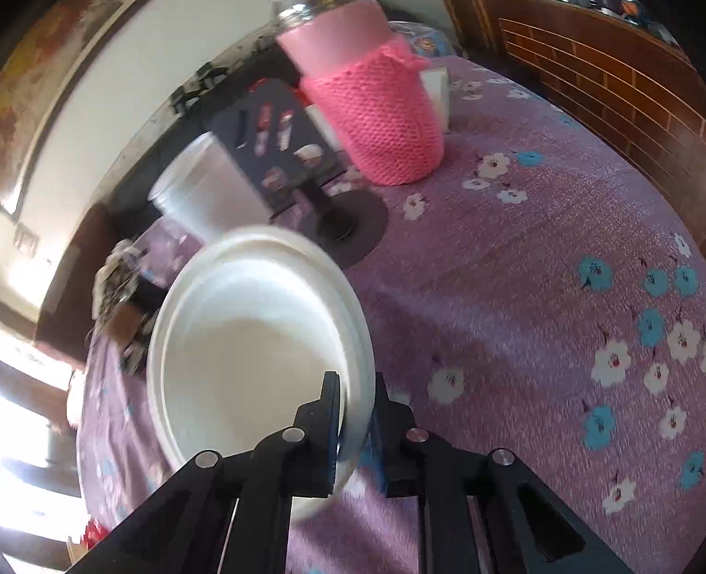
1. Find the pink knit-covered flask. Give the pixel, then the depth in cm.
(376, 114), 15.2 cm
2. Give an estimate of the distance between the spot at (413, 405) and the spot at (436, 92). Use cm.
29.7
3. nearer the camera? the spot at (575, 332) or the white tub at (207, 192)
spot at (575, 332)
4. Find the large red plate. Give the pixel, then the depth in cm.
large red plate not found
